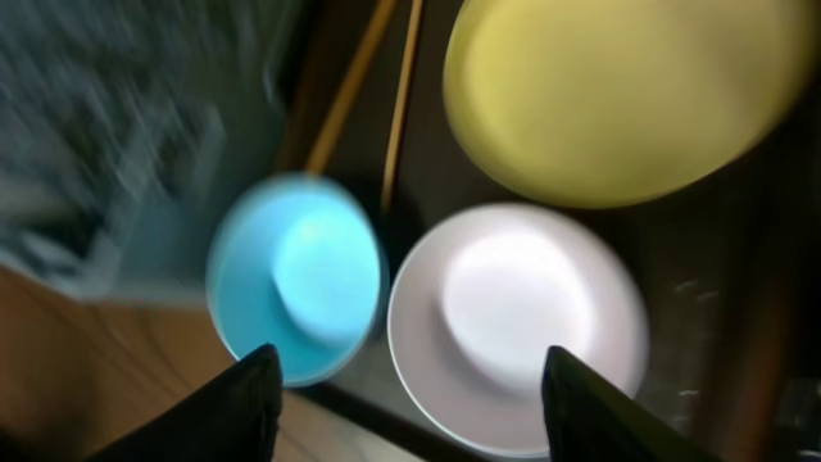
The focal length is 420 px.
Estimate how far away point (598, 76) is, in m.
0.259
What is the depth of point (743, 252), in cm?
22.0
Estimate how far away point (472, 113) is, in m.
0.279
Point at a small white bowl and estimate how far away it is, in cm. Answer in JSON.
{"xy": [515, 284], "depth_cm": 25.0}
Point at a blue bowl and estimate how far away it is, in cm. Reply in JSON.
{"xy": [298, 273], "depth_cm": 30.3}
